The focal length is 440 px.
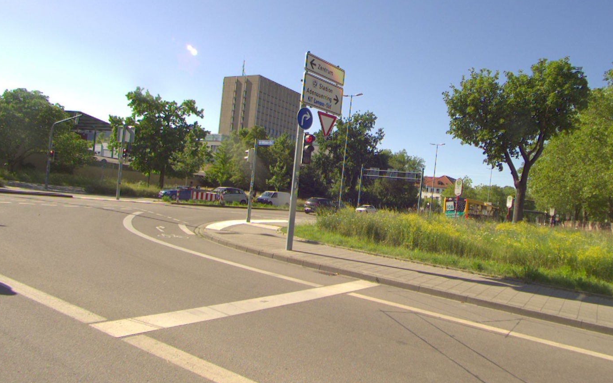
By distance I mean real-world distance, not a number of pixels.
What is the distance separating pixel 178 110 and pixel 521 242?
50.5m

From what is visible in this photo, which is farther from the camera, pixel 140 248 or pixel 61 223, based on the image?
pixel 61 223

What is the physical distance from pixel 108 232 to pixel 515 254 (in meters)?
11.5

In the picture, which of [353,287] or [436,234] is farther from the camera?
[436,234]

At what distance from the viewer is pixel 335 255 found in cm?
1214

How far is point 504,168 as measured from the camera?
25.3 meters

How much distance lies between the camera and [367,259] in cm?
1191

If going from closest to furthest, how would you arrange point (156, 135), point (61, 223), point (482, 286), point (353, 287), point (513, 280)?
1. point (353, 287)
2. point (482, 286)
3. point (513, 280)
4. point (61, 223)
5. point (156, 135)

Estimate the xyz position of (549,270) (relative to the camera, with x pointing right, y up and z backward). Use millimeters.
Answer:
(6450, -2025, -11155)

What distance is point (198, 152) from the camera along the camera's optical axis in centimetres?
5617

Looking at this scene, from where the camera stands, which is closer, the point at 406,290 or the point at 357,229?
the point at 406,290

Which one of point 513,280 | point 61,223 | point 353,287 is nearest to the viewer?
point 353,287

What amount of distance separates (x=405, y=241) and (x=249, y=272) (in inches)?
268

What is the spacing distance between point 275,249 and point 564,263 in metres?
7.91

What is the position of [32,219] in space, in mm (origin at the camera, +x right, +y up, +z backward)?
(-7960, -806, -13437)

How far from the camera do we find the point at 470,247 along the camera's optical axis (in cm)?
1293

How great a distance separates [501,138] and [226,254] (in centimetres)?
1947

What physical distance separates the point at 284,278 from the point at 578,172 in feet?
145

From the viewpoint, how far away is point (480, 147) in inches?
998

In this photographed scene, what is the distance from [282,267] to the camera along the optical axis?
399 inches

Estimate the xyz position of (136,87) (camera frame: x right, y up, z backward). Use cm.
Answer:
(-1945, 1149, -5268)

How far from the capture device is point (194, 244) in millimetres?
12390

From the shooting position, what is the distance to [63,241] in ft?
33.5
